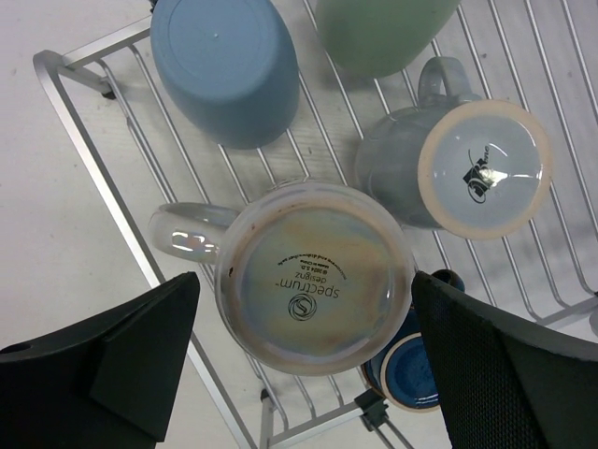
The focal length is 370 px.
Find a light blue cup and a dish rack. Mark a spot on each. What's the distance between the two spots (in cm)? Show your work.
Light blue cup: at (225, 56), depth ≈ 14.8 cm
Dish rack: at (524, 47), depth ≈ 30.0 cm
Difference in the image plane ≈ 22.8 cm
Depth difference = 30.0 - 14.8 = 15.2 cm
Distance = sqrt(difference in the image plane^2 + depth difference^2) = sqrt(22.8^2 + 15.2^2) = 27.4 cm
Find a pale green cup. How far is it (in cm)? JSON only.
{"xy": [372, 37], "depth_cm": 19.2}
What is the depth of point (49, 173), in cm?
29.9
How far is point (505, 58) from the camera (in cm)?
30.2
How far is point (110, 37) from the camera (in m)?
0.22
